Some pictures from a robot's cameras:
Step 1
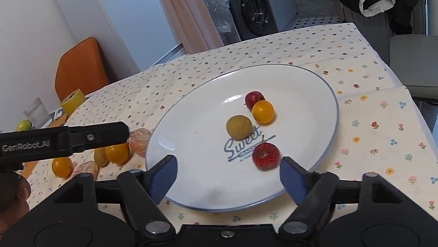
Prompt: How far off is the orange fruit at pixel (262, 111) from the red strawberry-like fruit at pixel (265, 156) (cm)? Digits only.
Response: 6.1

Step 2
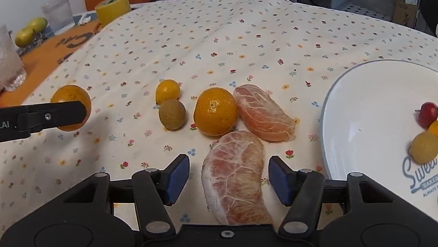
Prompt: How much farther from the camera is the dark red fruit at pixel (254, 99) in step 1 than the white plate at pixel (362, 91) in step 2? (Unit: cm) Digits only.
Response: 9.1

